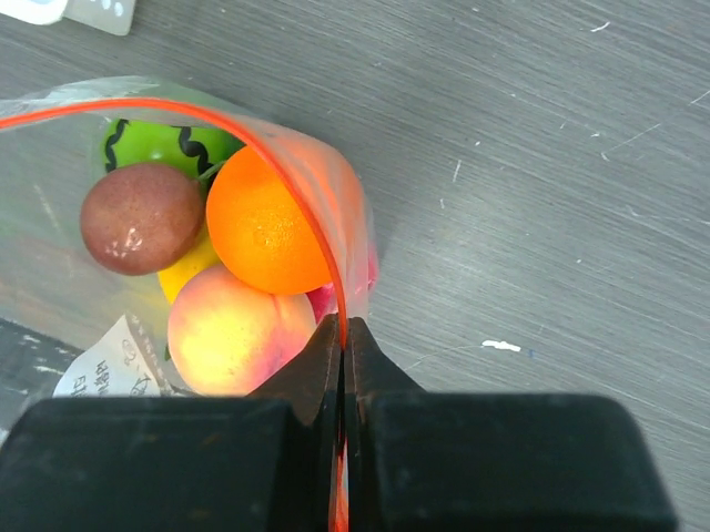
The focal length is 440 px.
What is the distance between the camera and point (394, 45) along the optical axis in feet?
1.019

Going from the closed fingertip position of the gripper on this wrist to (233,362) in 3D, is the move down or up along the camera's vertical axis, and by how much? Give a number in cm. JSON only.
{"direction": "down", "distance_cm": 2.5}

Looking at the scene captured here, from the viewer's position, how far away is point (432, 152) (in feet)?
1.078

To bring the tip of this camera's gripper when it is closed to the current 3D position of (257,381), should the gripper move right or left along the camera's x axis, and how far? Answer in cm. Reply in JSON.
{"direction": "left", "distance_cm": 4.2}

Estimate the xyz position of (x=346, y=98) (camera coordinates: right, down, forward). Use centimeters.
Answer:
(-0.2, -12.8, 32.1)

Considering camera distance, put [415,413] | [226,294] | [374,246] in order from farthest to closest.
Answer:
[374,246], [226,294], [415,413]

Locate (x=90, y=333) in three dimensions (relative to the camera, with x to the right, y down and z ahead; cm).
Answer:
(-22.8, 5.5, 38.1)

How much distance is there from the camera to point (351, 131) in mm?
327

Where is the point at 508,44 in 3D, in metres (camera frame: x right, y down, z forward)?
(0.114, -0.161, 0.307)

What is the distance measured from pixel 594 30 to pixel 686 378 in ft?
0.958

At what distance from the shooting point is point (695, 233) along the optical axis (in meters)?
0.335

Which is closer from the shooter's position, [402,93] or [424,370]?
[402,93]

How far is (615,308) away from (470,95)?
0.208m

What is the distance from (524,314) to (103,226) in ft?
1.010

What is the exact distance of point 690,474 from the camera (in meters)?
0.391

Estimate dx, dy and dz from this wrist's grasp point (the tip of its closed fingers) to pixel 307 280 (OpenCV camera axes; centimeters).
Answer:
(-1.7, -1.3, 5.5)

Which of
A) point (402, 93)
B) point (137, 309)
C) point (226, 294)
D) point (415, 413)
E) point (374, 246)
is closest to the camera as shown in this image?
point (415, 413)

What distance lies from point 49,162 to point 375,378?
37.0 cm

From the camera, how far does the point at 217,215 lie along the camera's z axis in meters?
0.193

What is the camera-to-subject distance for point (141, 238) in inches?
8.63

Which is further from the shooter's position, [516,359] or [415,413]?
[516,359]

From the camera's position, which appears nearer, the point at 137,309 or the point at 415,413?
the point at 415,413

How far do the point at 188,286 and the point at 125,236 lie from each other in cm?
4.0

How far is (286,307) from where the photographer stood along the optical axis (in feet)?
0.733

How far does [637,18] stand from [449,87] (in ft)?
0.440

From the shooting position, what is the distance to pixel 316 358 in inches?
3.97

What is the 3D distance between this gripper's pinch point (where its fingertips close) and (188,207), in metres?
0.124
